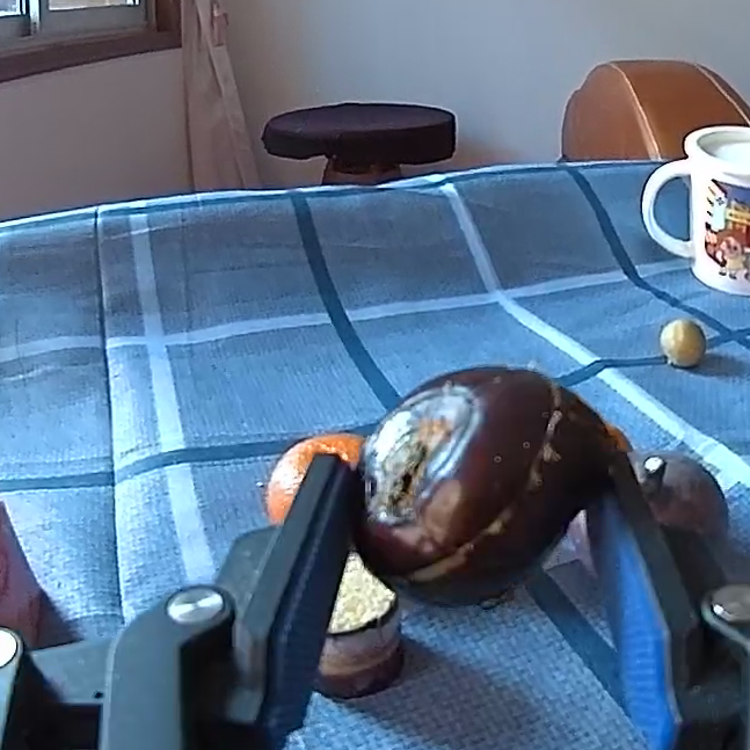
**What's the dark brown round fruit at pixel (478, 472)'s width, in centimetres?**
Best guess: 4.0 cm.

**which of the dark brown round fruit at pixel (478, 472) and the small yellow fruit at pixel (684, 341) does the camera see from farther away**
The small yellow fruit is farther.

